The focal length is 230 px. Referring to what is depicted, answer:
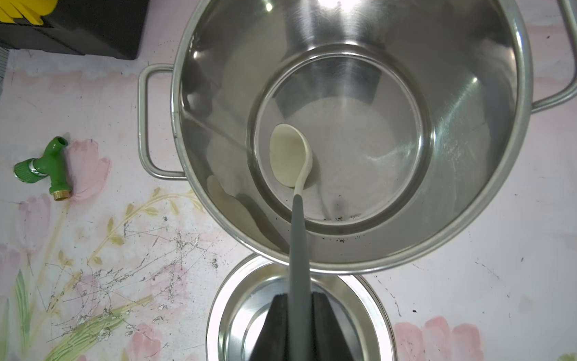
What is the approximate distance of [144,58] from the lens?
42.1 centimetres

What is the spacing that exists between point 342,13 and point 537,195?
0.319 m

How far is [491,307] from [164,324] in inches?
18.07

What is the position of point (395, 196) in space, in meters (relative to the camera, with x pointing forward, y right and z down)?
(0.304, 0.145, 0.019)

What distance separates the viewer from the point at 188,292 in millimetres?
369

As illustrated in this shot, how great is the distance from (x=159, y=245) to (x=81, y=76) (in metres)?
0.344

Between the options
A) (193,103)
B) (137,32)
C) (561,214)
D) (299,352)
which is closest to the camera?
(299,352)

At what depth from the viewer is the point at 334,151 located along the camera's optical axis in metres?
0.330

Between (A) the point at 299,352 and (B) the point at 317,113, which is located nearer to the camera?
(A) the point at 299,352

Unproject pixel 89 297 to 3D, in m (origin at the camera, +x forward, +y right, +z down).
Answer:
(0.409, -0.337, 0.185)

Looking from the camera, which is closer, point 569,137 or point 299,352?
point 299,352

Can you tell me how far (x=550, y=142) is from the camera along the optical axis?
0.896 feet

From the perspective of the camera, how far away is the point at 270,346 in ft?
0.221

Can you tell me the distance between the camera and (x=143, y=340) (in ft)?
1.247

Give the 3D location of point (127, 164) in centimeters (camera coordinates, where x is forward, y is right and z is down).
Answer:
(41.2, -28.0, -2.7)

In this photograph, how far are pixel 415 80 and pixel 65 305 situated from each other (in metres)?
0.653

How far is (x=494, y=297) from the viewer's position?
0.277 m

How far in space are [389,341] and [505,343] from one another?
0.443ft

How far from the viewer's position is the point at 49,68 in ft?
1.542

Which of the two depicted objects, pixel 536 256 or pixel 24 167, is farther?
pixel 24 167

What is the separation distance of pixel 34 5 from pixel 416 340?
0.606m

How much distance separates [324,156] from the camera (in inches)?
13.11

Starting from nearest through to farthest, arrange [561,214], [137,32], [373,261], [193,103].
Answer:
[373,261], [193,103], [561,214], [137,32]
